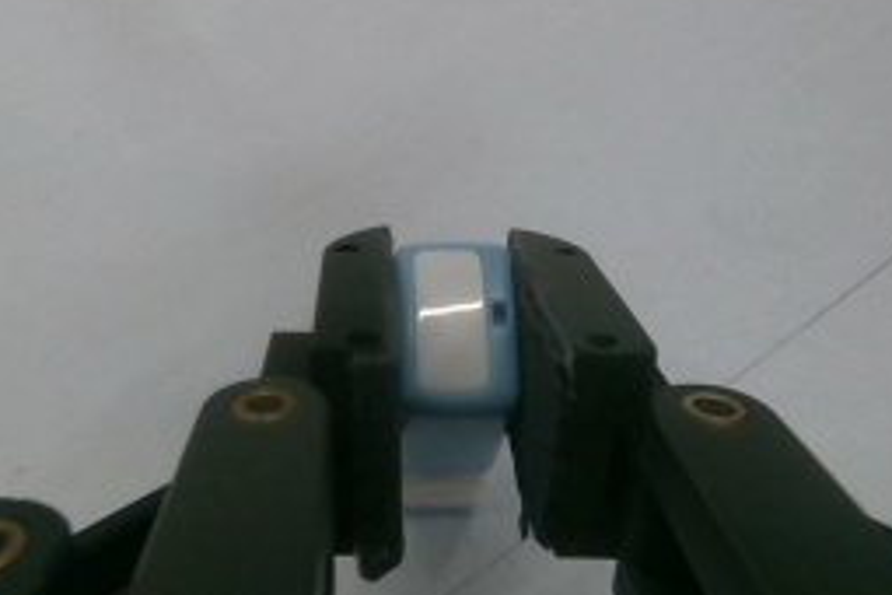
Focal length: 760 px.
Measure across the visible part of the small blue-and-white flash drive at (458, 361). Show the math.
Physical size ≈ 3.5 cm
Opposite edges: (454, 242), (463, 473)
Apparent size = √((463 − 454)² + (473 − 242)²) = 231 px
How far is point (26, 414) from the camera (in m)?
0.154
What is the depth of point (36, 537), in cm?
6.3
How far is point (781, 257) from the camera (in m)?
0.150
